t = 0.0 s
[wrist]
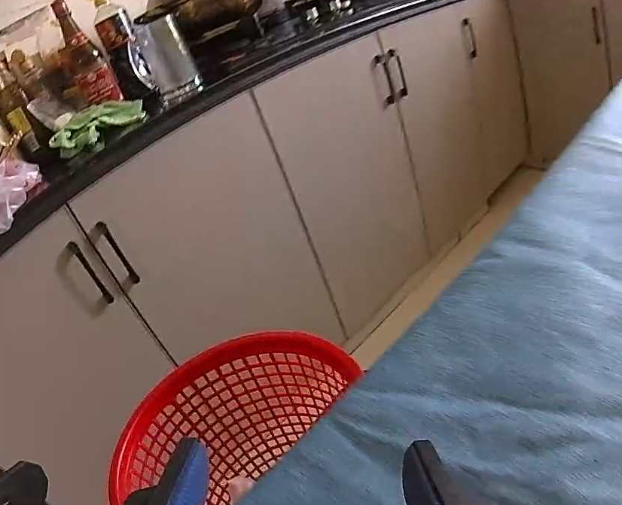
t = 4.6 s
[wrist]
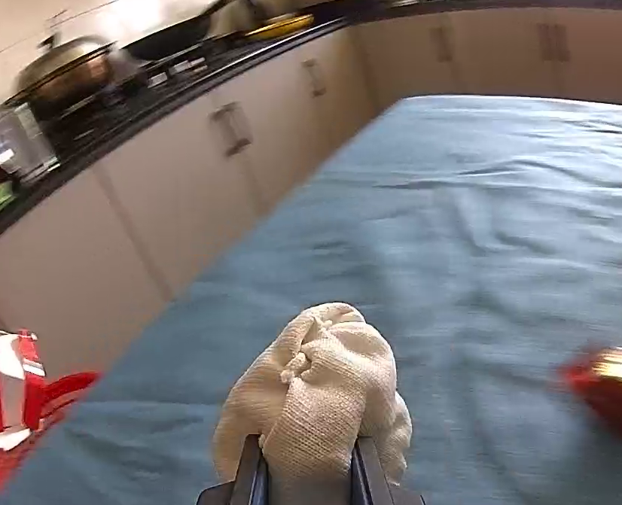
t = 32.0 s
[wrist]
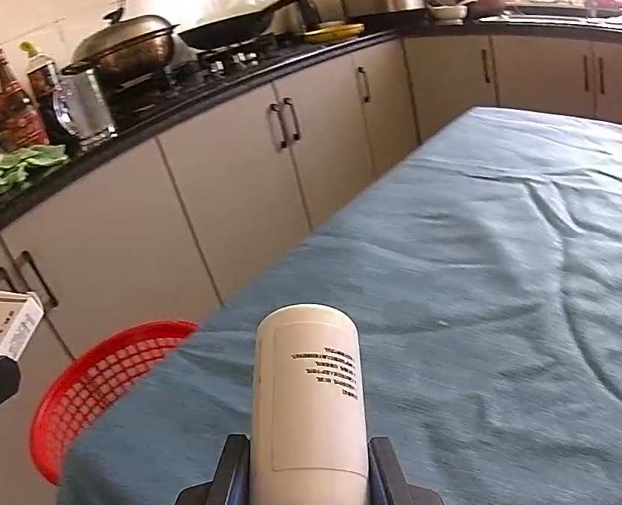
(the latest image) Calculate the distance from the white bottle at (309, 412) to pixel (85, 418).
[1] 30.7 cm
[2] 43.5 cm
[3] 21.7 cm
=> 2
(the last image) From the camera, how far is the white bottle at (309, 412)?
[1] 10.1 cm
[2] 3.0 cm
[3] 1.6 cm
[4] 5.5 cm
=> 1
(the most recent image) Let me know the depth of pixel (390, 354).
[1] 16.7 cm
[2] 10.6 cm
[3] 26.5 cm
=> 3
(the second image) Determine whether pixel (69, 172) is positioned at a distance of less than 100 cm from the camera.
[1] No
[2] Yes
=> 2
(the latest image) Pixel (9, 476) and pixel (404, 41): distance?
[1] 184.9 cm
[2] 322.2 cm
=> 1
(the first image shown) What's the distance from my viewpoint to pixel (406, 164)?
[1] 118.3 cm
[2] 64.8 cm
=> 1
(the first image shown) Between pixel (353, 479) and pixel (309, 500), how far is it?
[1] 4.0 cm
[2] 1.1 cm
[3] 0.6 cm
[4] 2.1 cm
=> 4
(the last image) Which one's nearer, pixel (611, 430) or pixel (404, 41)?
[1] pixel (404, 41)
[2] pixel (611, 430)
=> 2
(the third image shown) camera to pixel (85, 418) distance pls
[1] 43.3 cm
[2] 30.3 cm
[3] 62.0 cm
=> 1
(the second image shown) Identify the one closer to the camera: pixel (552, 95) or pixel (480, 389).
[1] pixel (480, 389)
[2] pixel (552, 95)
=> 1
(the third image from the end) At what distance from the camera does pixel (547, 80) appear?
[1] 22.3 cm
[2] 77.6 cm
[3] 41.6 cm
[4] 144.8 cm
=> 4
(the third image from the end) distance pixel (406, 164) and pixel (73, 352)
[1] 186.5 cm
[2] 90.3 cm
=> 2
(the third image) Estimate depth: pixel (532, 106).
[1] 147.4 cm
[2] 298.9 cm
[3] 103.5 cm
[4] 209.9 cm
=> 1
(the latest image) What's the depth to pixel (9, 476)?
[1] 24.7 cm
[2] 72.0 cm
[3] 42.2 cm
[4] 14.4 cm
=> 2
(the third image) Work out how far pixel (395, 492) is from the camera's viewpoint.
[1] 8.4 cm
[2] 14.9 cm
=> 1
